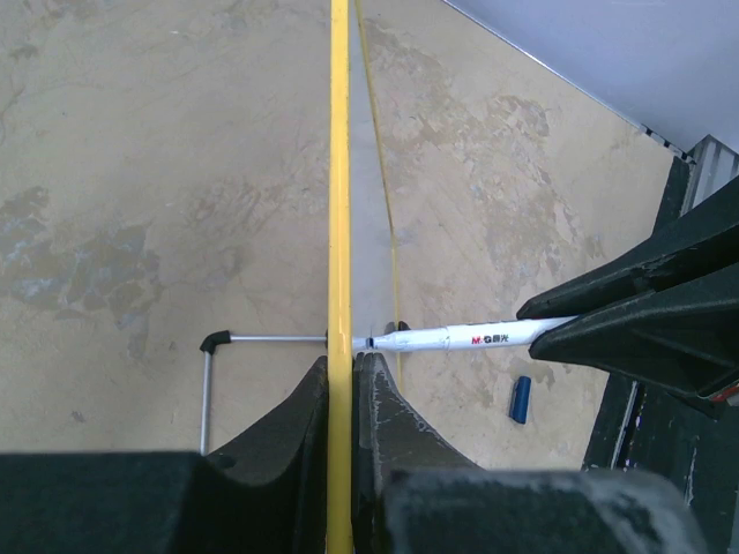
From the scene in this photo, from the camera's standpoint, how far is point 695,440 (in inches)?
18.28

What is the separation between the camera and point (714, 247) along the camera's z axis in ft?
0.595

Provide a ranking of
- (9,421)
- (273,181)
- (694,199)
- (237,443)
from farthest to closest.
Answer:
(694,199), (273,181), (9,421), (237,443)

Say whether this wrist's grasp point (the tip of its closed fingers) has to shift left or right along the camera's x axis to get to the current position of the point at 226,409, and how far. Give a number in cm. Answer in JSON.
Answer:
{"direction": "left", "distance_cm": 10.5}

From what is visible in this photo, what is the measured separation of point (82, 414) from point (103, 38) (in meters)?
0.364

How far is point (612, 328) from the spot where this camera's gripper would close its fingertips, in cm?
10.2

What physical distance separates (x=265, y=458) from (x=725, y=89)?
29.80 inches

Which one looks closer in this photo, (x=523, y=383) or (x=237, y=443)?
(x=237, y=443)

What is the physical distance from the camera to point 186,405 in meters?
0.374

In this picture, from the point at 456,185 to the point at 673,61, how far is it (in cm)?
35.6

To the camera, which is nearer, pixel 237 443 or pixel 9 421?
pixel 237 443

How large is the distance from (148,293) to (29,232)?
0.105 metres

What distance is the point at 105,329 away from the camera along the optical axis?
0.381 meters

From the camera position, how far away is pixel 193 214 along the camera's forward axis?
17.25 inches

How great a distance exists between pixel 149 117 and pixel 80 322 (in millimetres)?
205

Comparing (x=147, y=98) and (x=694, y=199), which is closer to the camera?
(x=147, y=98)

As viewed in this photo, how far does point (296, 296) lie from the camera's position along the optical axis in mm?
431

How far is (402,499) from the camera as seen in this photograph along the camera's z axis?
0.035 m

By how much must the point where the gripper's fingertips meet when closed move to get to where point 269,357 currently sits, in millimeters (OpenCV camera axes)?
(-76, 40, 257)

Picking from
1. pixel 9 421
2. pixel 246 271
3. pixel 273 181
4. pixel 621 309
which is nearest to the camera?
pixel 621 309

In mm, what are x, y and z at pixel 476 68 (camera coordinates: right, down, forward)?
(133, -259, 614)

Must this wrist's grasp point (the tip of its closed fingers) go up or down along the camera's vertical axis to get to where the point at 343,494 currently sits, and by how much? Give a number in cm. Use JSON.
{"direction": "down", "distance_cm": 2.1}

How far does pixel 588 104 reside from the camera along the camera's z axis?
0.643m

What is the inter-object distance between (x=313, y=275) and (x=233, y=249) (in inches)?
2.85

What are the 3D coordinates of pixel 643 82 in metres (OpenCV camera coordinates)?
(0.369, -0.262, 0.657)

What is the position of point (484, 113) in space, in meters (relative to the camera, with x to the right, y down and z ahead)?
(0.136, -0.193, 0.583)

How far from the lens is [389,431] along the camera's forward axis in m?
0.092
